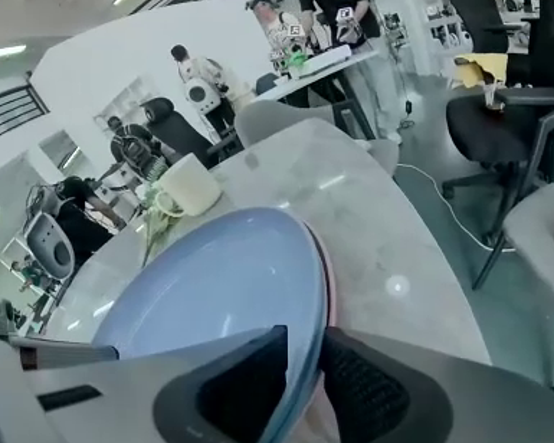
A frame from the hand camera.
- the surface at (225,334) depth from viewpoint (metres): 0.161
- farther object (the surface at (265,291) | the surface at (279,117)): surface at (279,117)
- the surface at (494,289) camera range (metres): 0.564
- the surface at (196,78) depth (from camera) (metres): 2.338
